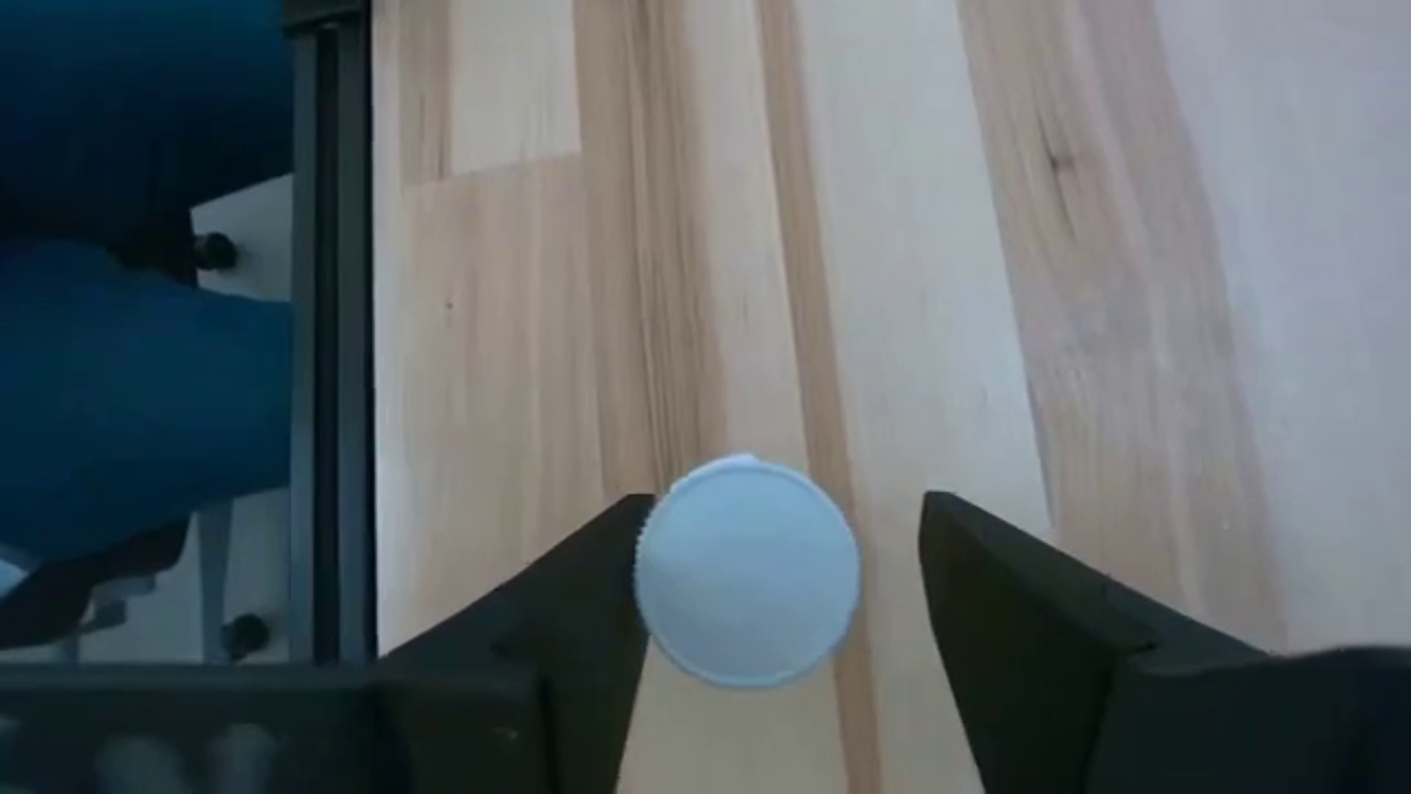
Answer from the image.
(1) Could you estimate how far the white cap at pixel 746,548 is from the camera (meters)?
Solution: 0.08m.
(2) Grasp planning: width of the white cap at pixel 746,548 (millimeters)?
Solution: 25mm.
